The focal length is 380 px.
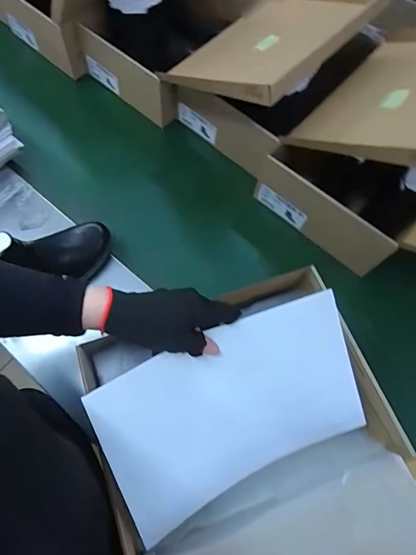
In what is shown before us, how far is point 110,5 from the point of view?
72.5 cm

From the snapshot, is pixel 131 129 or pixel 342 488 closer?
pixel 342 488

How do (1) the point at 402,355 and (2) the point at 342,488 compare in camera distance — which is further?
(1) the point at 402,355

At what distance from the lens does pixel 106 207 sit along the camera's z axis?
79.1cm

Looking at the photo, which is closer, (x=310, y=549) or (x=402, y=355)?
(x=310, y=549)

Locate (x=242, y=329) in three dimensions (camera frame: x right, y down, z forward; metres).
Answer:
(0.037, 0.058, 0.443)

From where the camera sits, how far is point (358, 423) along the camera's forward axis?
19.94 inches

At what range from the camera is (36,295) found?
1.209ft

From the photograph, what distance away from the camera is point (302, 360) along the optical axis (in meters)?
0.48

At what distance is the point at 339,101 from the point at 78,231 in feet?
1.74

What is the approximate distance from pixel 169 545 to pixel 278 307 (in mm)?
294

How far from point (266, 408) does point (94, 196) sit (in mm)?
547

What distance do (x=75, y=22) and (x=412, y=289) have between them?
845 millimetres

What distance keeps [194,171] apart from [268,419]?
1.707 feet

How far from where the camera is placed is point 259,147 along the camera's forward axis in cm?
71.9

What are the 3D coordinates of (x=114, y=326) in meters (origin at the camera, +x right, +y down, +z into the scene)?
(-0.101, 0.052, 0.402)

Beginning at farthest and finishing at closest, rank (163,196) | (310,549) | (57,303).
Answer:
(163,196) → (310,549) → (57,303)

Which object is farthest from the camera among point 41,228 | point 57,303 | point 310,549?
point 41,228

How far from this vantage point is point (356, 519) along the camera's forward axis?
430 millimetres

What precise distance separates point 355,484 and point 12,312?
409 mm

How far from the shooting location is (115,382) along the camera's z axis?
0.39 m

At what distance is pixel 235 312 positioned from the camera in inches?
16.98

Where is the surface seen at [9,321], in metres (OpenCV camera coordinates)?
(-0.198, 0.044, 0.364)
